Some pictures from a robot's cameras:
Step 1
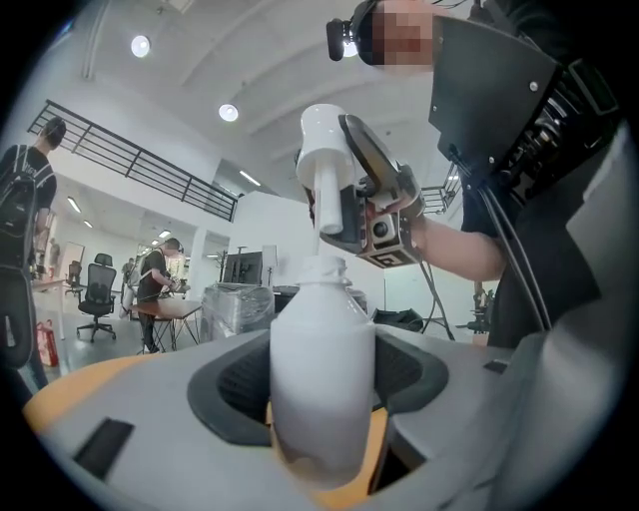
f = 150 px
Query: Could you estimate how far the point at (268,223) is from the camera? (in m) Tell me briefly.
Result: The point at (268,223) is at a depth of 4.52 metres.
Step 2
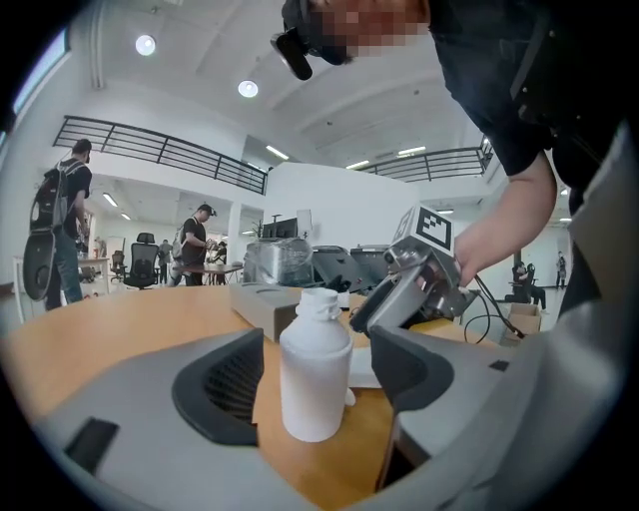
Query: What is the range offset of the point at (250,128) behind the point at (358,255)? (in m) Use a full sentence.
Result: Taking the point at (358,255) as the reference, the point at (250,128) is farther away by 2.89 metres.
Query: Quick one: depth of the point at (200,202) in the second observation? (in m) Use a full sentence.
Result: Along the camera's viewing axis, the point at (200,202) in the second observation is 4.62 metres out.
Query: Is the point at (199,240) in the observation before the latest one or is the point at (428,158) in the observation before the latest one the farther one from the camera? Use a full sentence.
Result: When the point at (199,240) in the observation before the latest one and the point at (428,158) in the observation before the latest one are compared by camera distance, the farther is the point at (428,158) in the observation before the latest one.
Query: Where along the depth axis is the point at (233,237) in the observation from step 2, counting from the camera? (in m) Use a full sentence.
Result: The distance between the camera and the point at (233,237) in the observation from step 2 comes out to 5.01 metres.
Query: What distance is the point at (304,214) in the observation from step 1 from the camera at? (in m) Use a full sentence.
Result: Measured from the camera, the point at (304,214) in the observation from step 1 is 3.99 metres away.
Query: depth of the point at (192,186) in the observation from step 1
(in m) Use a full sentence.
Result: From the look of it, the point at (192,186) in the observation from step 1 is 4.12 metres from the camera.
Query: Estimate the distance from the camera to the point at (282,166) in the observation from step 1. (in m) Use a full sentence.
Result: The distance between the lens and the point at (282,166) in the observation from step 1 is 7.47 metres.
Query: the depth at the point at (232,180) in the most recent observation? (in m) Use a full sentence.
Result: The photo places the point at (232,180) in the most recent observation at a depth of 4.97 metres.
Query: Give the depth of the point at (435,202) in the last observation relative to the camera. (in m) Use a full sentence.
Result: The point at (435,202) in the last observation lies at roughly 4.08 metres from the camera.
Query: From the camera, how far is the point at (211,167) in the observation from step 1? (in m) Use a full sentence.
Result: The depth of the point at (211,167) in the observation from step 1 is 4.69 metres.
